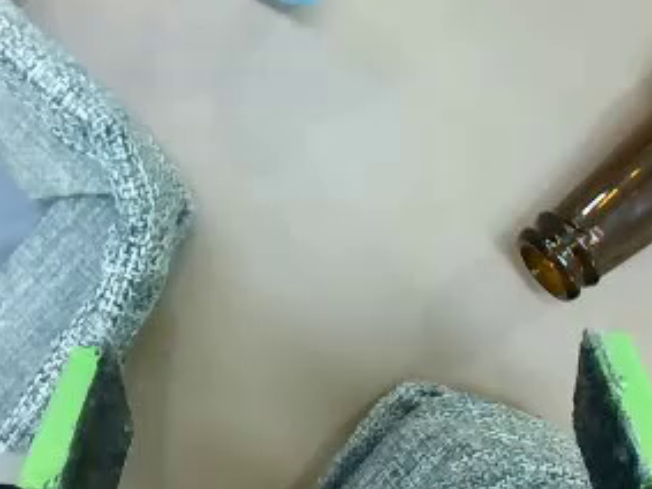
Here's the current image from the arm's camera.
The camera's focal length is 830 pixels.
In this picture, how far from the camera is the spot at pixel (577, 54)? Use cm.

26.8 centimetres

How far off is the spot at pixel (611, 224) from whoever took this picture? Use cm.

23.4 centimetres

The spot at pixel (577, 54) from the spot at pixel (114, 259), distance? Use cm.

18.1 centimetres

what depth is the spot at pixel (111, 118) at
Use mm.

153 millimetres

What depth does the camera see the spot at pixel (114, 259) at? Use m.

0.155 metres

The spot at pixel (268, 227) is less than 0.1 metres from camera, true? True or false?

false

